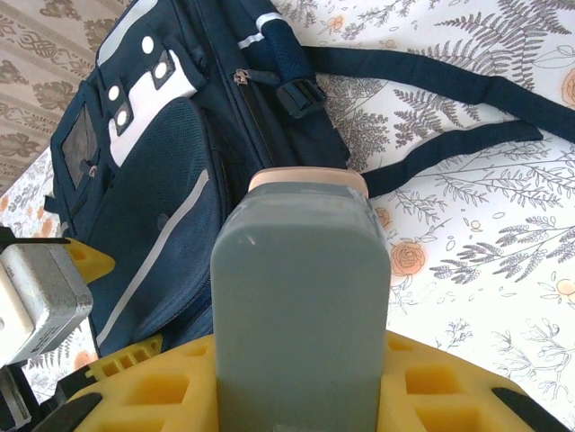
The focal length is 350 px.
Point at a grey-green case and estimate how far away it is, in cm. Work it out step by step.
Position in the image: (301, 297)
Endpoints: (213, 299), (388, 299)
Size in the image = 388 - 213 = 175 px
Real size ≈ 3.1 cm
Depth = focal length * real size / size in the image = 350 * 3.1 / 175 = 6.2 cm
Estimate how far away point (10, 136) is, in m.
0.60
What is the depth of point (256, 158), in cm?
23.9
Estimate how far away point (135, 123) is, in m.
0.31
